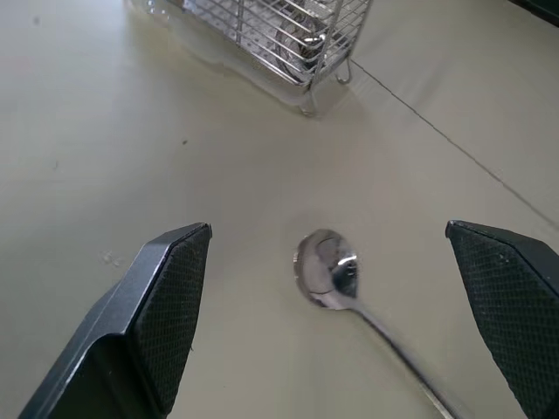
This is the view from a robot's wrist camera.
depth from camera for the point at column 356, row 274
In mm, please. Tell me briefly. I'd estimate 207 mm.
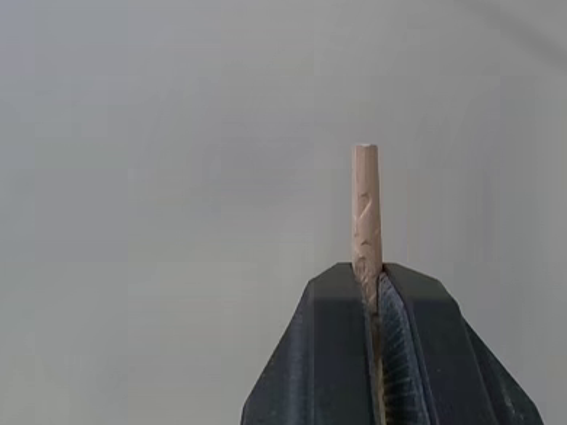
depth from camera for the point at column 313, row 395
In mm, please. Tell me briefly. I'd estimate 64 mm.
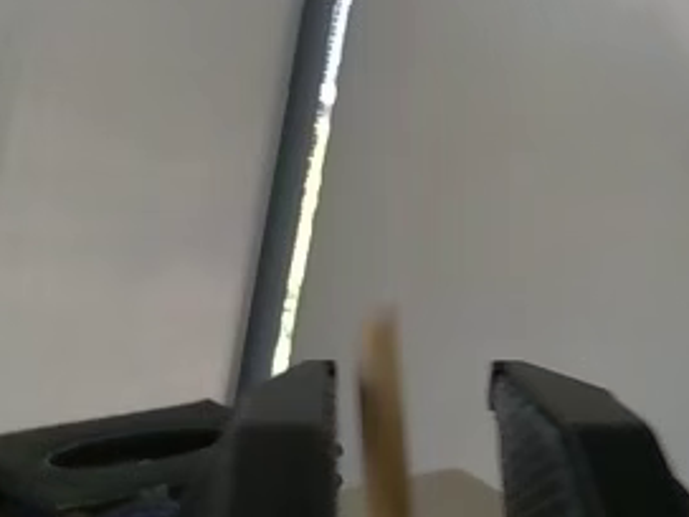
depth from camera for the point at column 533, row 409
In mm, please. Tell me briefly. I'd estimate 83 mm.
